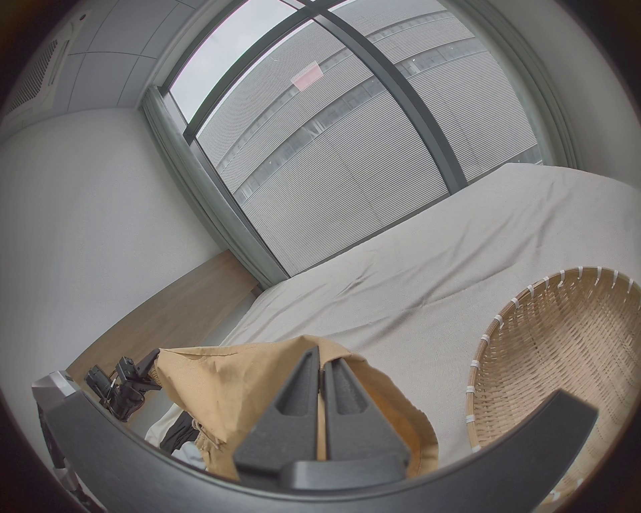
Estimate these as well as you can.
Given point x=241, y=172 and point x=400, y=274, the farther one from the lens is point x=241, y=172.
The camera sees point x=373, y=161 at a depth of 94.8 centimetres.
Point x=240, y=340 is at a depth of 78.9 centimetres.
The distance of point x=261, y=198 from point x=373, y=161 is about 84.9 centimetres.
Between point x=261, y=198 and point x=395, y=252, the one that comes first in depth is point x=395, y=252.
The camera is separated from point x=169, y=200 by 112.7 centimetres.
